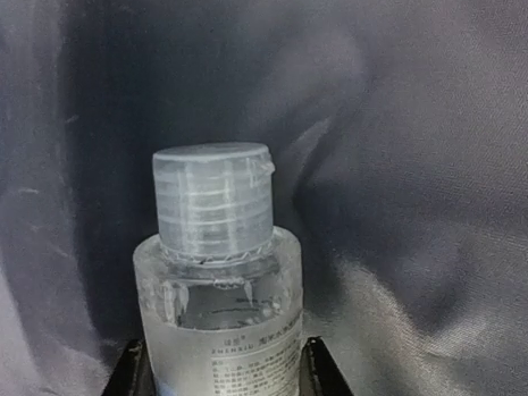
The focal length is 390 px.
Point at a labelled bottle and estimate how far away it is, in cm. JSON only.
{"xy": [218, 272], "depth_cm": 7.2}
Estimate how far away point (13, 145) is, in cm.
8.1
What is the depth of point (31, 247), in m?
0.086
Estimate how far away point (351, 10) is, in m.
0.081
